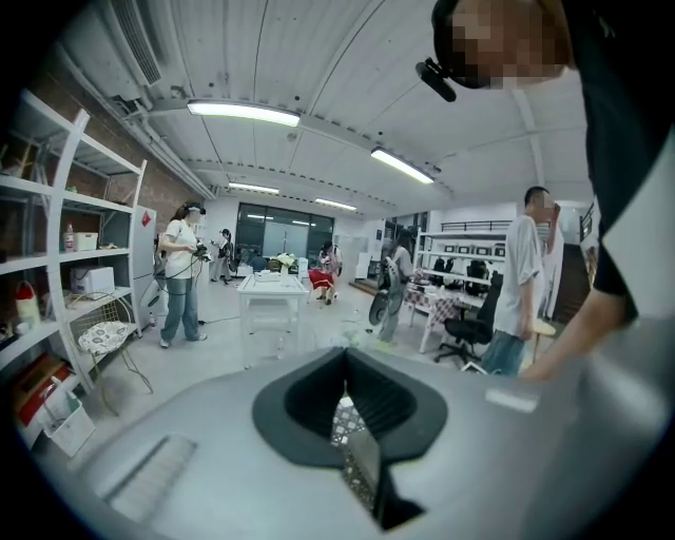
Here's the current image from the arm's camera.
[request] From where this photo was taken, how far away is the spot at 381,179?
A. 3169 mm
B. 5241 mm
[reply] A. 3169 mm
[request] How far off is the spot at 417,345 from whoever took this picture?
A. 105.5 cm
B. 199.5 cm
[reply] B. 199.5 cm
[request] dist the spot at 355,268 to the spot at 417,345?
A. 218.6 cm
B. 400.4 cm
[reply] B. 400.4 cm
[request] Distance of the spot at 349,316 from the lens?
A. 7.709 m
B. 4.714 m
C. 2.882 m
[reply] C. 2.882 m
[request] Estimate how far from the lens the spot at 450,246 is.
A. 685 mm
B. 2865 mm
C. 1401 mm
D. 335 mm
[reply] B. 2865 mm
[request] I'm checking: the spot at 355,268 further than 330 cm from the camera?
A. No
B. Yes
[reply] B. Yes
